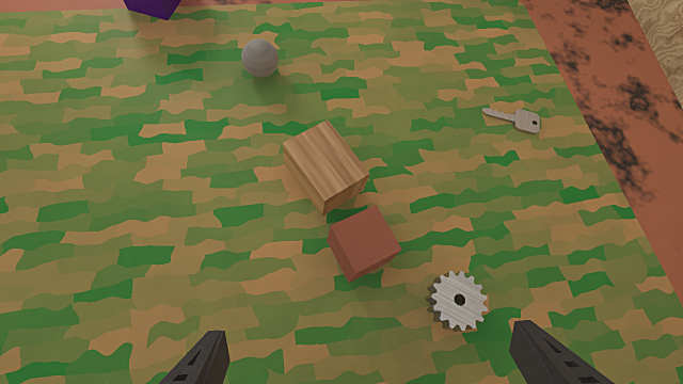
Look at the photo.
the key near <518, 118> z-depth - 27.8 centimetres.
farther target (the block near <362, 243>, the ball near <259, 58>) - The ball.
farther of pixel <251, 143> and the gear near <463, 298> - Pixel <251, 143>.
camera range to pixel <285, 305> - 20.8 centimetres.
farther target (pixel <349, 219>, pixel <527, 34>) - Pixel <527, 34>.
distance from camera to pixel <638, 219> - 25.8 centimetres.
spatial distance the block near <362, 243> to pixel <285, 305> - 5.8 centimetres.
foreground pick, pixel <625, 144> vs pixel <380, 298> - Pixel <380, 298>.
